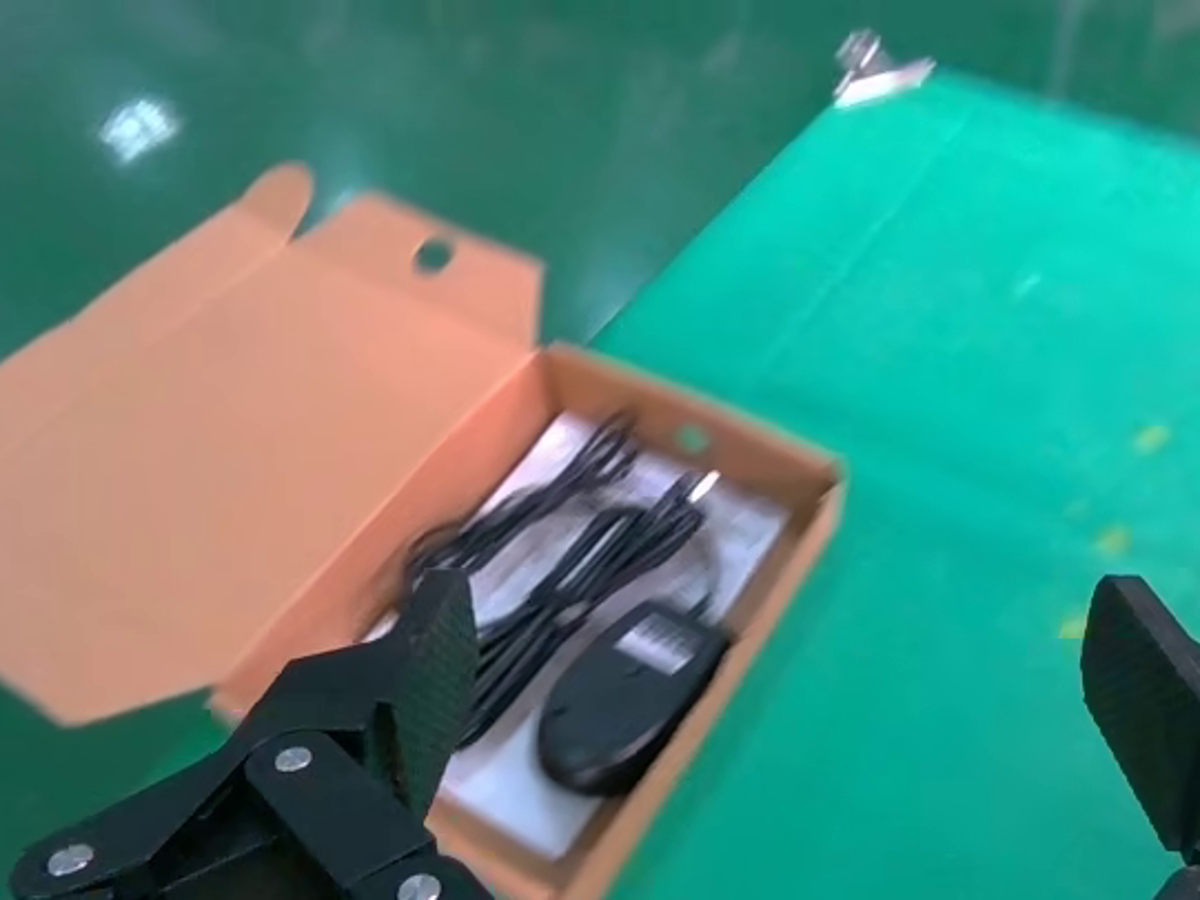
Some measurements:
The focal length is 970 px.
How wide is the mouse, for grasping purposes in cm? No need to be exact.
5 cm
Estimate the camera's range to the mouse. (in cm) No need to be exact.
39 cm
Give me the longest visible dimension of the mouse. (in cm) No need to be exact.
9 cm
